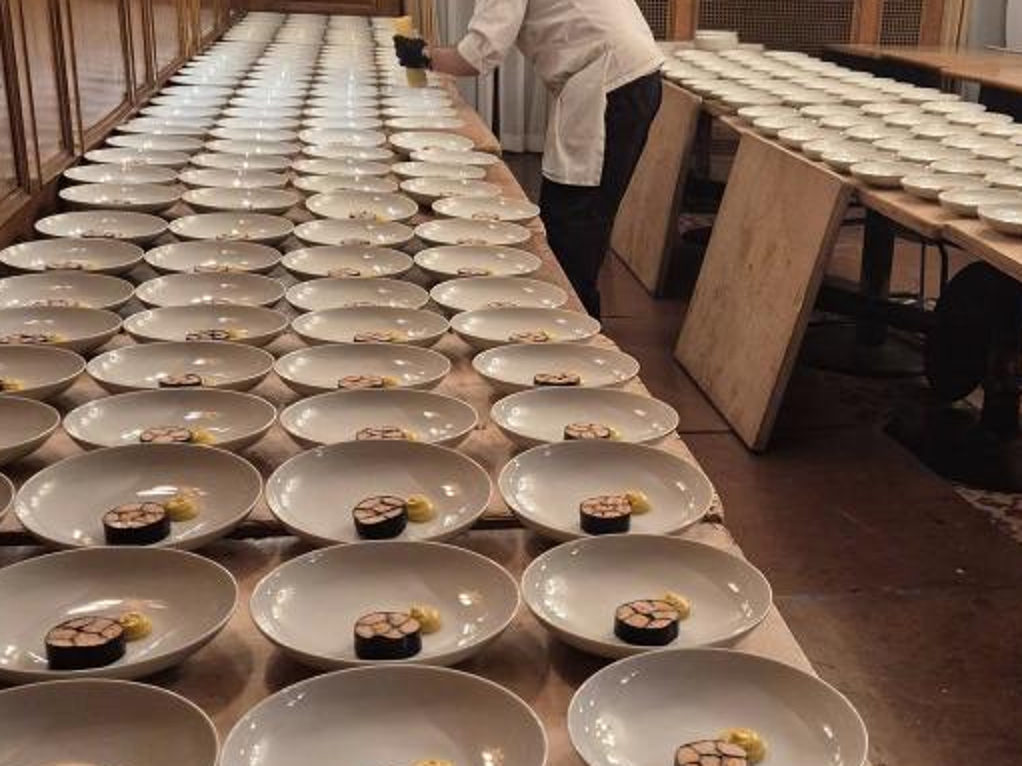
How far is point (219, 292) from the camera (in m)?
2.070
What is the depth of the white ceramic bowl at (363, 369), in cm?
172.4
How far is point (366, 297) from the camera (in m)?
2.104
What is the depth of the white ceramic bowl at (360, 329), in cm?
195.2
